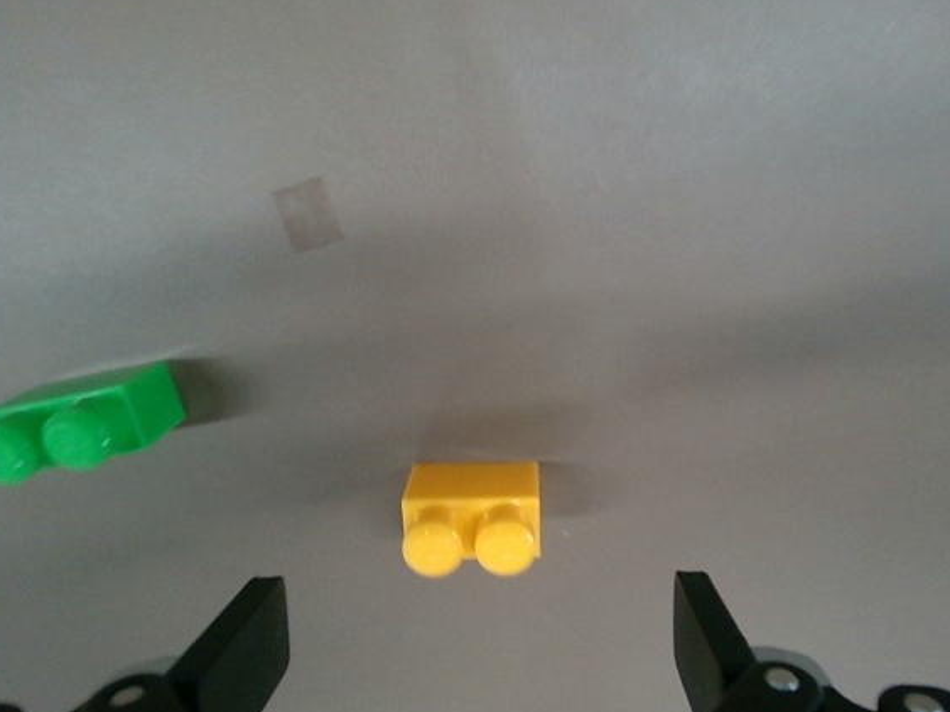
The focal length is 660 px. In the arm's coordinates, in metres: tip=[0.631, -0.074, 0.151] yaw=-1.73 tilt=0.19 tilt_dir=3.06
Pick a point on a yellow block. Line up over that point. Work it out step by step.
Yellow block: pixel (464, 510)
Where the gripper would land: (498, 377)
Offset right in the image ≈ -0.016 m
Offset up in the image ≈ -0.051 m
Image right, in the arm's axes = (cos(yaw), sin(yaw)) = (cos(-1.73), sin(-1.73)) = (-0.159, -0.987)
Image up, in the arm's axes = (-sin(yaw), cos(yaw)) = (0.987, -0.159)
Move = offset right * image right + offset up * image up = -0.016 * (-0.159, -0.987) + (-0.051) * (0.987, -0.159) = (-0.048, 0.024) m
Target = tip + move = (0.631, -0.074) + (-0.048, 0.024) = (0.583, -0.050) m
Distance to move = sqrt((-0.048)^2 + 0.024^2) = 0.054 m
Lined up to begin with (within 0.02 m)? 0.054 >= 0.02, so no
